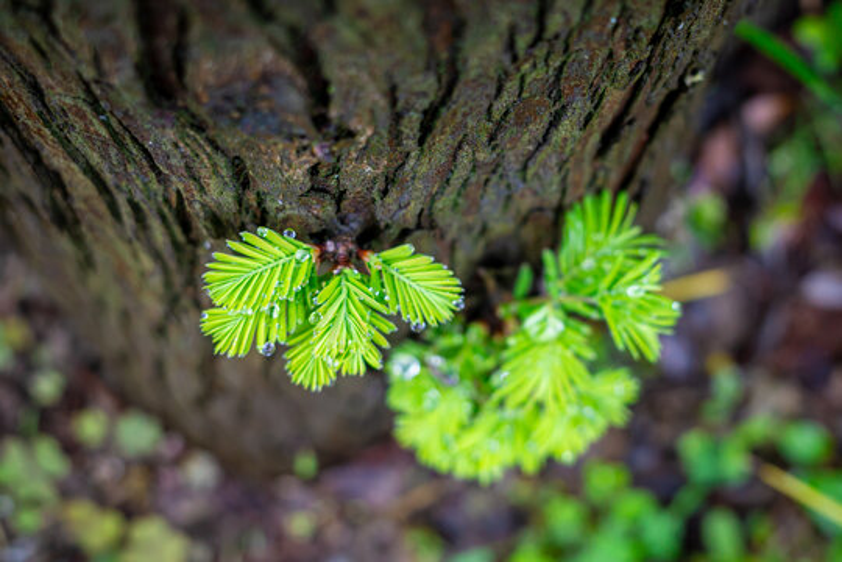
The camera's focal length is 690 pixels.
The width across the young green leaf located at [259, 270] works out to 1.4 cm.
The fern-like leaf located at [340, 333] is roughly 1.5 cm across.
